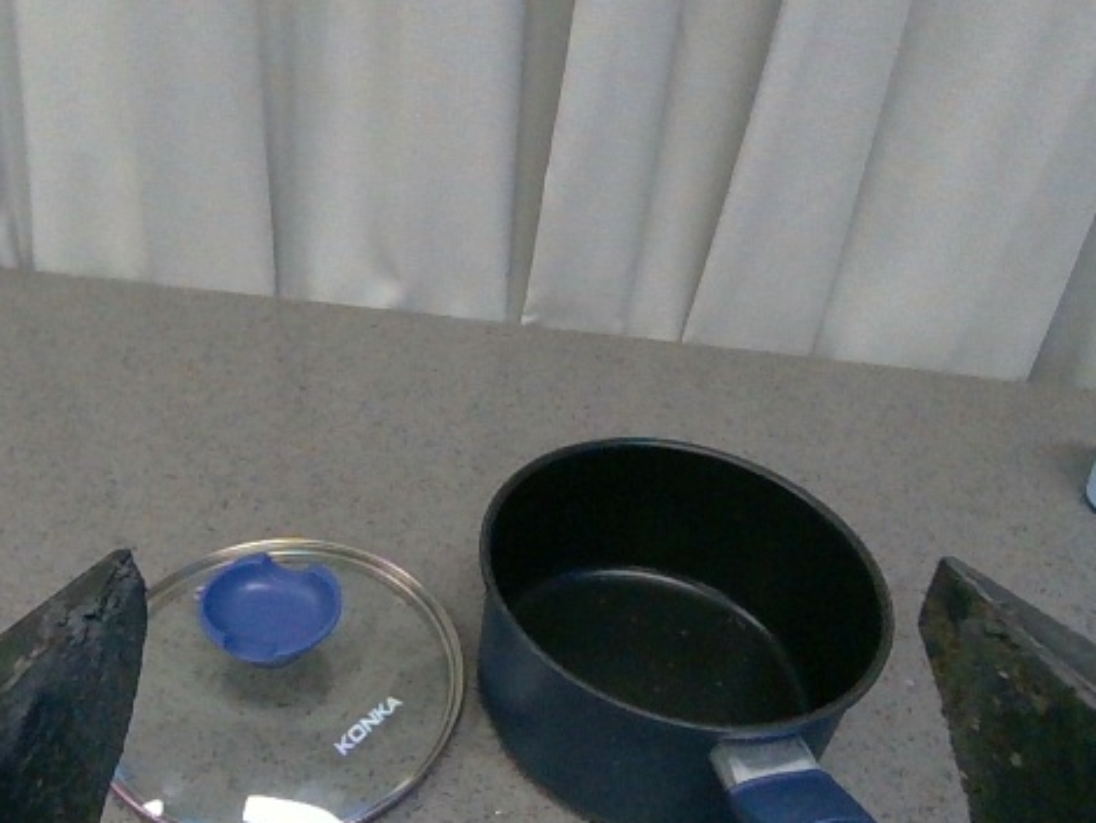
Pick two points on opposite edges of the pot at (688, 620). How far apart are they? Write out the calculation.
Physical size ~ 14.6 cm
Edge pixels: (515, 758), (878, 677)
Apparent size = sqrt((878 - 515)**2 + (758 - 677)**2) = 372 px
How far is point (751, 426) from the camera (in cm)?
63.2
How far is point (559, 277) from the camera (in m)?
0.694
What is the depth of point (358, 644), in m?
0.451
